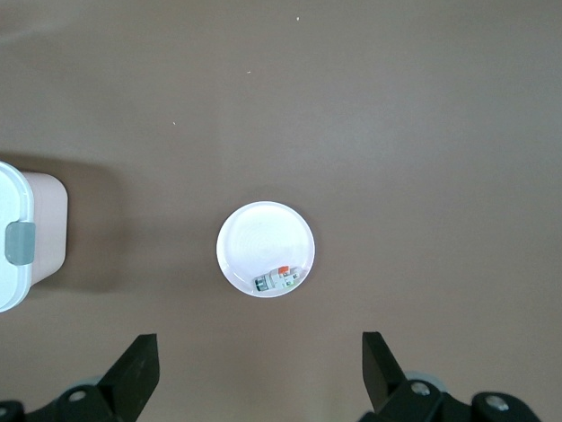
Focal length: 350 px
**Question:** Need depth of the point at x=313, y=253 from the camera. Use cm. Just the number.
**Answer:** 66.0

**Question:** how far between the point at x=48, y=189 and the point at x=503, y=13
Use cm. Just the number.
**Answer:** 86.2

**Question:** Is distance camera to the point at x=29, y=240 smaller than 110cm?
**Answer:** yes

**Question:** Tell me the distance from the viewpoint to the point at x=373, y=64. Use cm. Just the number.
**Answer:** 63.2

